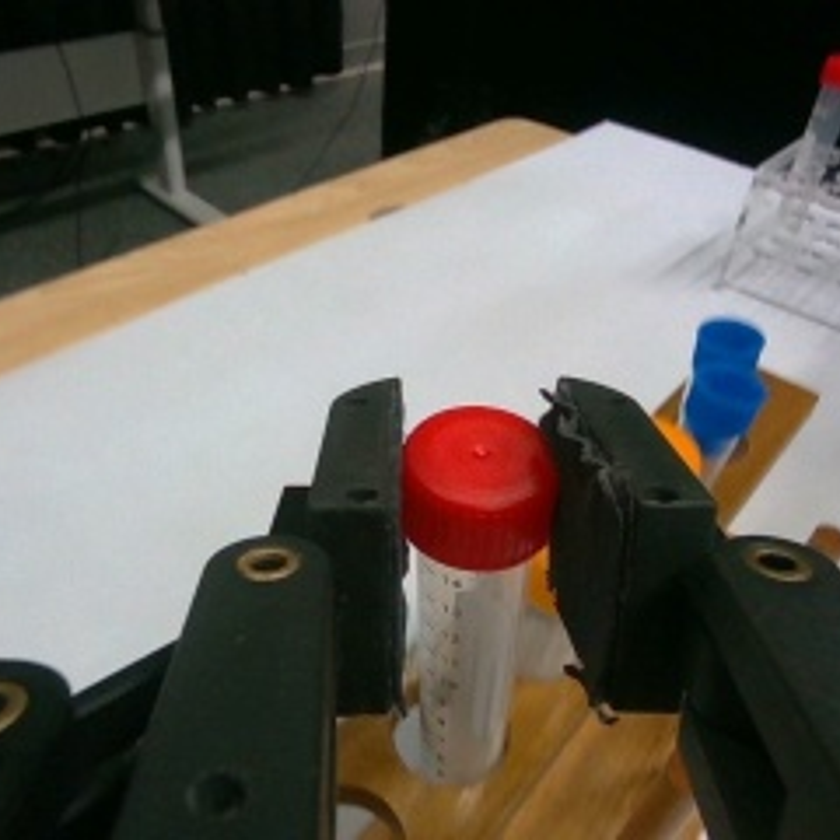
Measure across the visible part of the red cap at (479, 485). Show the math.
Real size ≈ 2.0 cm
Opposite edges: (479, 407), (479, 568)
Size in the image = 568 - 407 = 161 px
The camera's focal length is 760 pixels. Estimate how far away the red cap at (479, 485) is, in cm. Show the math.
Depth = focal length * real size / size in the image = 760 * 2.0 / 161 = 9.4 cm
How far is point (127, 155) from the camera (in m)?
2.077
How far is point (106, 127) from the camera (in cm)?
214.7
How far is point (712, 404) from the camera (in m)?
0.172
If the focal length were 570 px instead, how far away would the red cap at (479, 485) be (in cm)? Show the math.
Depth = focal length * real size / size in the image = 570 * 2.0 / 161 = 7.1 cm
